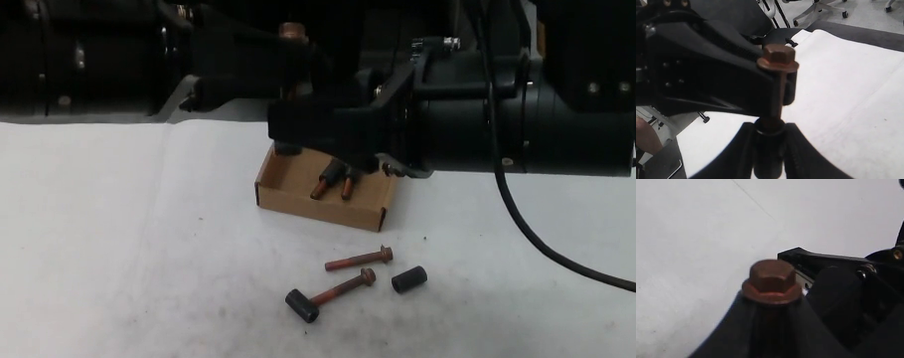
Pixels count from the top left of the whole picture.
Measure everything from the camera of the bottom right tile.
[request] What is the distance between the camera and the held bolt at <772, 279>, in cm?
[reply] 10
